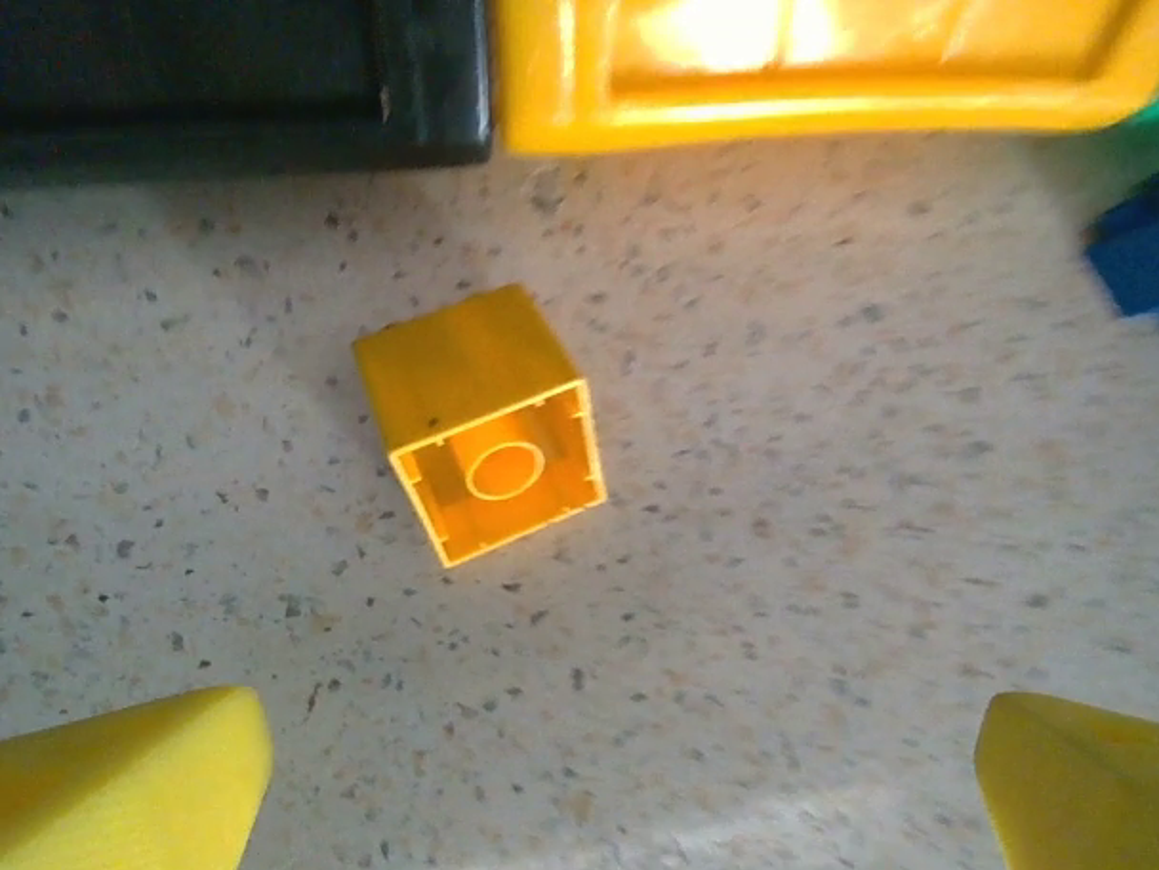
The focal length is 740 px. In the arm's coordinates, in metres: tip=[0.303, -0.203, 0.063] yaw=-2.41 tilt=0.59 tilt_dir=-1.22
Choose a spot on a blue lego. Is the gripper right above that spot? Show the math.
Blue lego: pixel (1154, 247)
Spot straight below the gripper: (558, 652)
Gap right in the picture: about 0.122 m
Gap up in the picture: about 0.082 m
Picture right, in the arm's axes = (cos(yaw), sin(yaw)) = (cos(-2.41), sin(-2.41)) = (-0.744, -0.668)
Picture up, in the arm's axes = (-sin(yaw), cos(yaw)) = (0.668, -0.744)
Move = gap right * picture right + gap up * picture up = 0.122 * (-0.744, -0.668) + 0.082 * (0.668, -0.744) = (-0.036, -0.143) m
Target = tip + move = (0.303, -0.203) + (-0.036, -0.143) = (0.267, -0.346) m
Distance to move = sqrt((-0.036)^2 + (-0.143)^2) = 0.147 m
Lined up (within 0.02 m)? 0.147 >= 0.02, so no
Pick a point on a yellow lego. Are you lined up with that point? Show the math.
Yellow lego: pixel (477, 392)
Spot straight below the gripper: (558, 652)
Gap right in the picture: about -0.017 m
Gap up in the picture: about 0.045 m
Picture right, in the arm's axes = (cos(yaw), sin(yaw)) = (cos(-2.41), sin(-2.41)) = (-0.744, -0.668)
Picture up, in the arm's axes = (-sin(yaw), cos(yaw)) = (0.668, -0.744)
Move = gap right * picture right + gap up * picture up = -0.017 * (-0.744, -0.668) + 0.045 * (0.668, -0.744) = (0.043, -0.022) m
Target = tip + move = (0.303, -0.203) + (0.043, -0.022) = (0.346, -0.225) m
Distance to move = sqrt(0.043^2 + (-0.022)^2) = 0.048 m
Lined up (within 0.02 m)? 0.048 >= 0.02, so no
